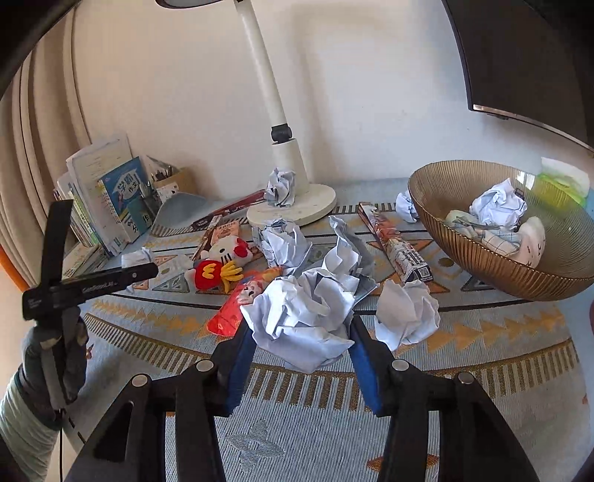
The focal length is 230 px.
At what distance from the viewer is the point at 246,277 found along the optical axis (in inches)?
9.24

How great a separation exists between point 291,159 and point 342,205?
0.382 feet

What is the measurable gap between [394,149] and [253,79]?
30.7 centimetres

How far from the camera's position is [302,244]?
230 mm

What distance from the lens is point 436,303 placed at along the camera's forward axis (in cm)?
14.4

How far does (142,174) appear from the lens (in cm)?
51.4

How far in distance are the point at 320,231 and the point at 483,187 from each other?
0.268m

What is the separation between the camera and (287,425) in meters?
0.129

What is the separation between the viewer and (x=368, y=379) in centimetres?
7.5

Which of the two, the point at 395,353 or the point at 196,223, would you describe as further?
the point at 196,223

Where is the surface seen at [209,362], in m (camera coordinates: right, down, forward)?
(-0.034, 0.038, 0.076)

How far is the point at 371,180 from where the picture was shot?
422mm

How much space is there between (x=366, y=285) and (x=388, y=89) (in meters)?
0.362

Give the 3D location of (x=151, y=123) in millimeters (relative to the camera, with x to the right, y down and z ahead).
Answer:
(-391, -370, 426)

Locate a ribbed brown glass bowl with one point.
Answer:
(493, 267)

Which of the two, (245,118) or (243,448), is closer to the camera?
(243,448)

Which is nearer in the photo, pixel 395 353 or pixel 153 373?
pixel 395 353

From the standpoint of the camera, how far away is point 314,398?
5.60 inches
